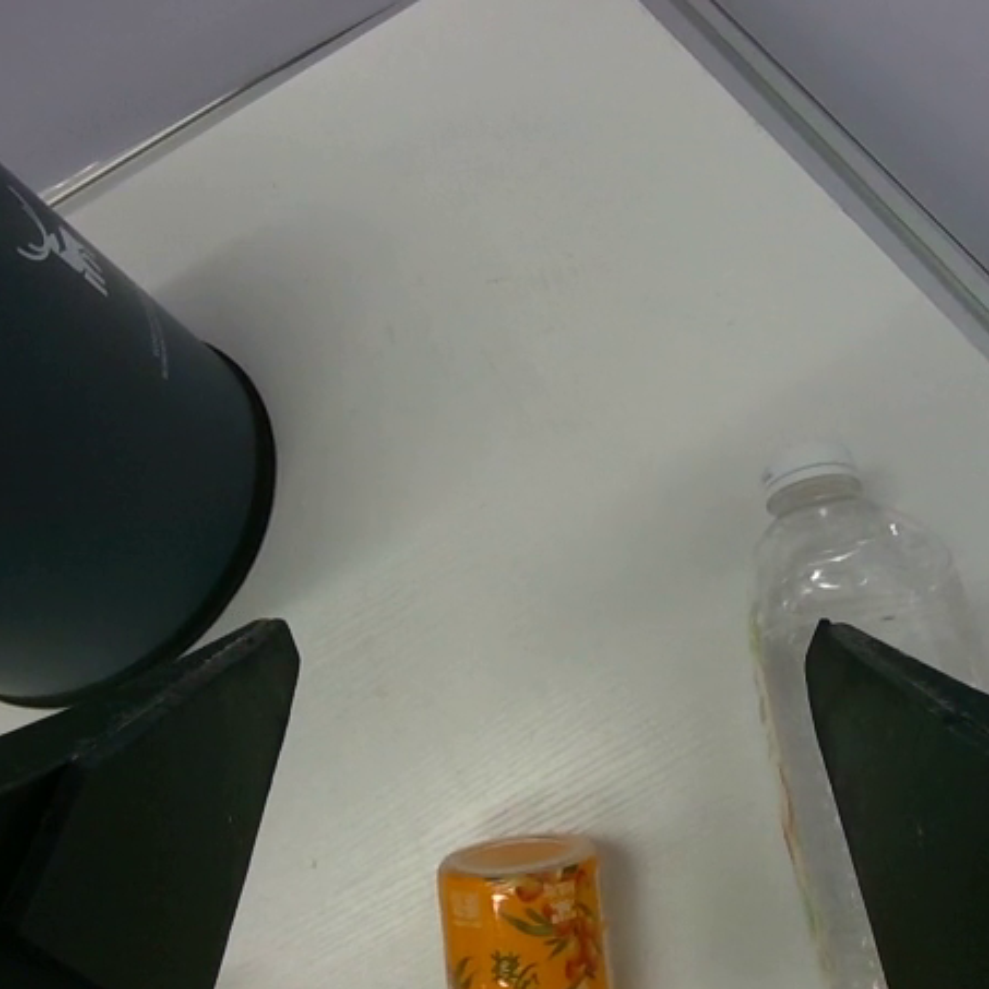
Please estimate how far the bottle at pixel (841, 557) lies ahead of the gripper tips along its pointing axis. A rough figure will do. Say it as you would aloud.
Twelve centimetres.
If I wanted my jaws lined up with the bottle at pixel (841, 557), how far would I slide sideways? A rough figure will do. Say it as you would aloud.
Eleven centimetres right.
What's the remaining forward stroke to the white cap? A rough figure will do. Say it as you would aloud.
Seventeen centimetres.
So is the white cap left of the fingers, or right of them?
Right.
